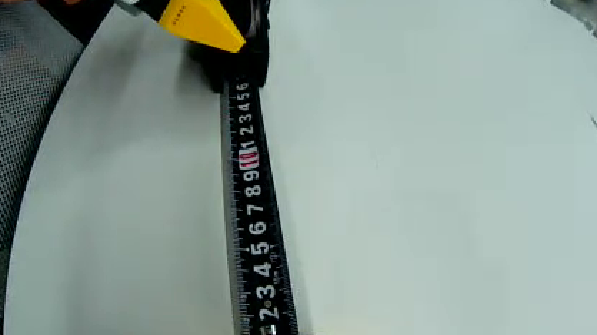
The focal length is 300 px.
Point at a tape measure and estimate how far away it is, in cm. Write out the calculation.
Position in the image: (259, 267)
Edge pixels: (228, 226), (279, 218)
Size in the image = √((279 − 228)² + (226 − 218)²) = 52 px
Real size ≈ 2.3 cm
Distance from the camera = focal length × real size / size in the image = 300 × 2.3 / 52 = 13.3 cm
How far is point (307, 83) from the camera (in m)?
0.20
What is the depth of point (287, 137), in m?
0.18
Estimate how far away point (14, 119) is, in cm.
19.3
